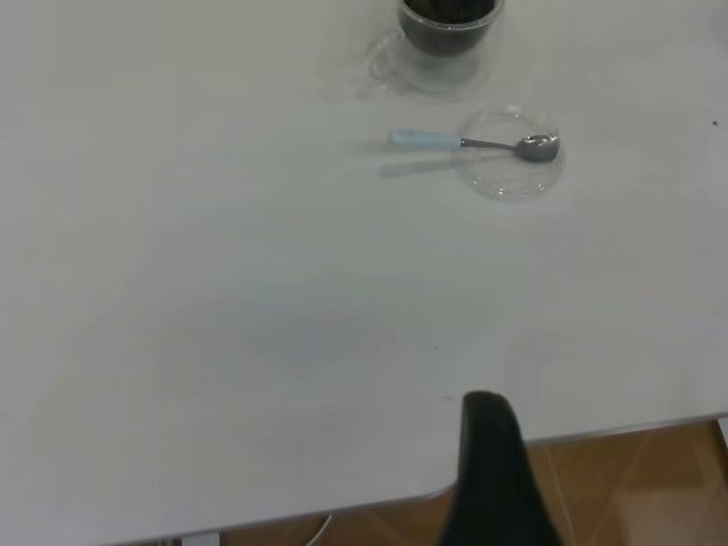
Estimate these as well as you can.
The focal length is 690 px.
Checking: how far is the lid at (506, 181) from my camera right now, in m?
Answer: 0.545 meters.
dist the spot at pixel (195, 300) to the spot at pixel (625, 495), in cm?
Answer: 98.2 centimeters.
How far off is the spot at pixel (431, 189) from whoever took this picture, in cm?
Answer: 54.1 centimeters.
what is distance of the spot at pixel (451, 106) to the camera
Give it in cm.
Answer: 57.6 centimeters.
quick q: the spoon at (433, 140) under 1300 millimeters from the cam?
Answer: Yes.
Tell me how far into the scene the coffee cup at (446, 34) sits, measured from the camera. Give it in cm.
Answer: 53.1 centimeters.
